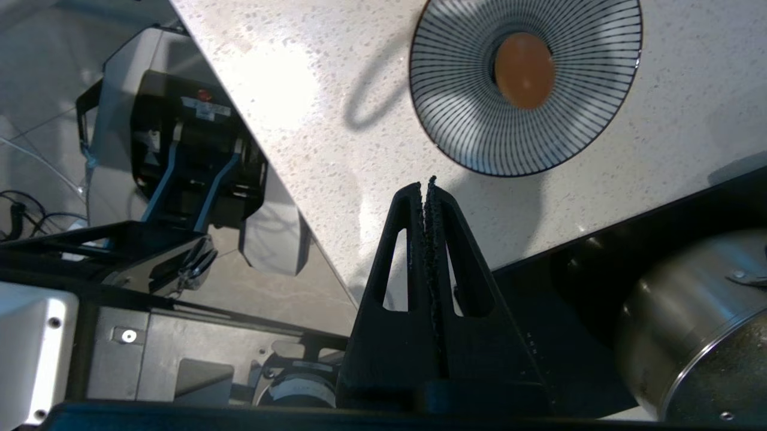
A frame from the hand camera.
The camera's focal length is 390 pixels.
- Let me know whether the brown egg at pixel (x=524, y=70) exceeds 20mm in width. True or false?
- true
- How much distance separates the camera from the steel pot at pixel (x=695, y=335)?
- approx. 335mm
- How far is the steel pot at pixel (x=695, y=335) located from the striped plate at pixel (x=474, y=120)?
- approx. 270mm
